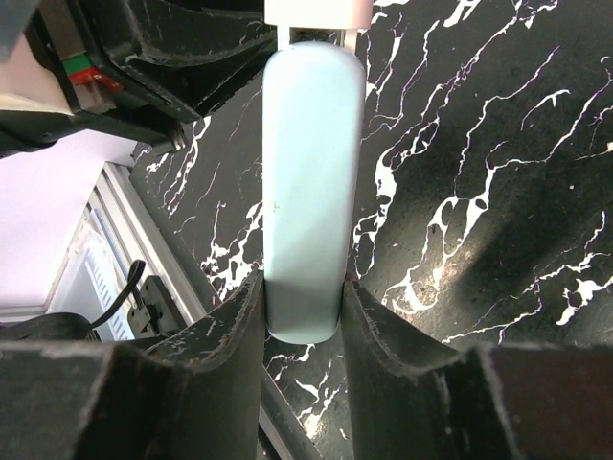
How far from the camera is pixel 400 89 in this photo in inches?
9.96

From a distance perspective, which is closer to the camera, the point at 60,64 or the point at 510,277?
the point at 60,64

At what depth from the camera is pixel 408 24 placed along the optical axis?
0.834 ft

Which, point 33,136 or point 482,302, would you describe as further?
point 482,302

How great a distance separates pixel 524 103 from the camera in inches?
8.10

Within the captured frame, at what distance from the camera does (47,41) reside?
0.323 ft

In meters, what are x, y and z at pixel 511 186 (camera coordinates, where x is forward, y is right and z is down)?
(0.206, 0.111, -0.026)

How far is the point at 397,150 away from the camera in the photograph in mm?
250

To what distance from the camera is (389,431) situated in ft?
0.222

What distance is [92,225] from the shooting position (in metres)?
0.524

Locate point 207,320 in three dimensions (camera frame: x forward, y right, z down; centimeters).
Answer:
(9.6, -2.6, 2.2)

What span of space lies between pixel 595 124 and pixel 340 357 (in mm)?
201

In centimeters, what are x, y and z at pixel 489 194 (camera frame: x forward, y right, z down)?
(21.2, 10.2, -2.3)

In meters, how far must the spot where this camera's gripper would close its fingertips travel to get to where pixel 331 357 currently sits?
0.136

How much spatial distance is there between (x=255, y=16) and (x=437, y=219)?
15.0 centimetres

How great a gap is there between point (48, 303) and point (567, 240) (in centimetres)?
69.7

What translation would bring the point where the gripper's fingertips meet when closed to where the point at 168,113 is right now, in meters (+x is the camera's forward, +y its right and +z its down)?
(0.009, -0.058, -0.070)

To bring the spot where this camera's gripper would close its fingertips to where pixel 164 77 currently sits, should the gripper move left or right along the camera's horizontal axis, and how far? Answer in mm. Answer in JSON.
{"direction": "left", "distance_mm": 50}

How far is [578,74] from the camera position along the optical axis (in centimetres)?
19.2

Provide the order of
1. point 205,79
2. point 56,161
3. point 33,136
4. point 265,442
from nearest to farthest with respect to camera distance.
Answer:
point 33,136, point 205,79, point 265,442, point 56,161

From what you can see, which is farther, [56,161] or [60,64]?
[56,161]

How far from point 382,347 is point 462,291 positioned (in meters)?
0.158

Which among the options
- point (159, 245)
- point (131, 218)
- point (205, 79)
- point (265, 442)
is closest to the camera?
point (205, 79)

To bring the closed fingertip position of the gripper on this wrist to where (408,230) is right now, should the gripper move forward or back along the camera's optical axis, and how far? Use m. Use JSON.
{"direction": "forward", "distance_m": 0.091}

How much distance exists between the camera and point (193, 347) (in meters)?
0.078

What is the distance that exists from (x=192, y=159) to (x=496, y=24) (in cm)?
29.4

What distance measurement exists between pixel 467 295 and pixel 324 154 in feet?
0.493
